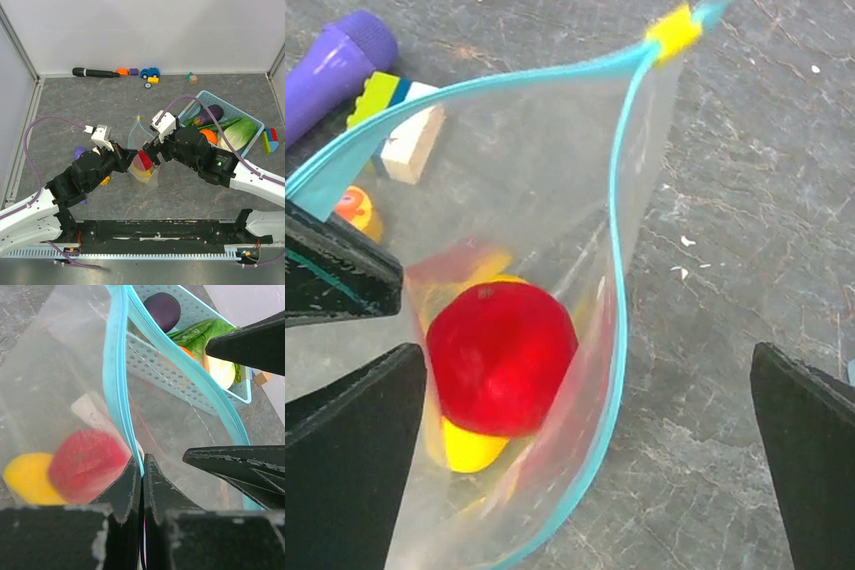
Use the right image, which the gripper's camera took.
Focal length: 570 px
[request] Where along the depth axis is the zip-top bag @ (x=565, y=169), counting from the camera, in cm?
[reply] ~42.8 centimeters
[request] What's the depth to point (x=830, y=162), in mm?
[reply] ~444 millimeters
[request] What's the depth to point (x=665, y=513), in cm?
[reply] ~35.4 centimeters
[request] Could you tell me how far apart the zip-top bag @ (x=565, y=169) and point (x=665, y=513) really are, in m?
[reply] ~0.250 meters
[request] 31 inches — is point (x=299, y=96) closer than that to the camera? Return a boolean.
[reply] true
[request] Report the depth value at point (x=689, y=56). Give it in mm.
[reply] ~468 millimeters
